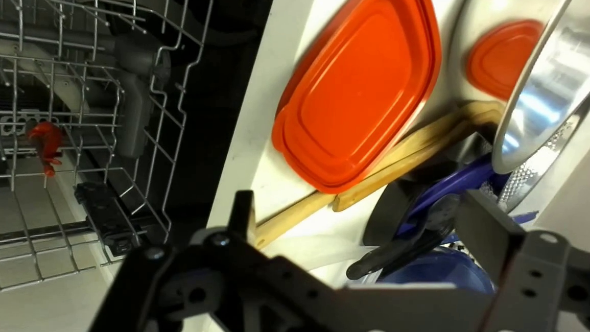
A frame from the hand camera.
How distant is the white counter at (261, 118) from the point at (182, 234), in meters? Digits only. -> 0.347
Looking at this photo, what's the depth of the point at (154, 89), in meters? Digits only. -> 0.514
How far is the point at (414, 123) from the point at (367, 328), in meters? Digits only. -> 0.355
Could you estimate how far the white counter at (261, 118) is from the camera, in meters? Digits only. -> 0.274
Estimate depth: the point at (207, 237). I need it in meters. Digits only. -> 0.115
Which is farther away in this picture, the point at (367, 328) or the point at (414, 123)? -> point at (414, 123)
